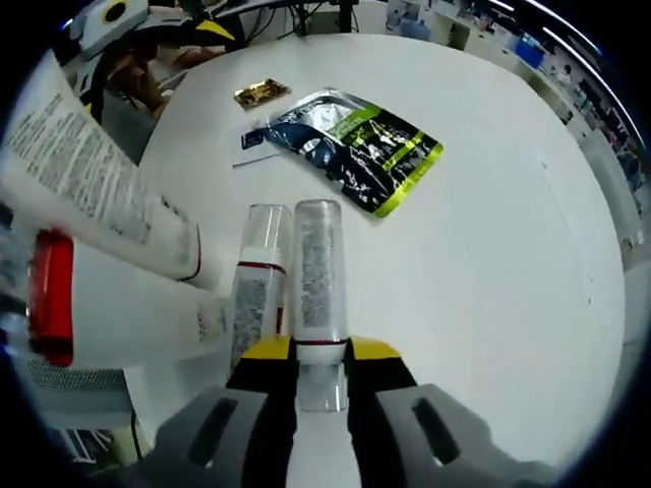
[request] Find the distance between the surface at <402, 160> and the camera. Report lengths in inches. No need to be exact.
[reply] 7 inches
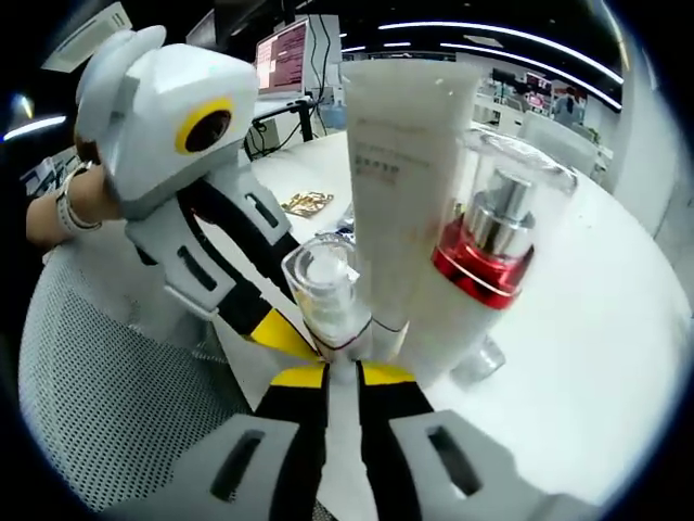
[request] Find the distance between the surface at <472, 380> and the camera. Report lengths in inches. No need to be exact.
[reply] 6 inches
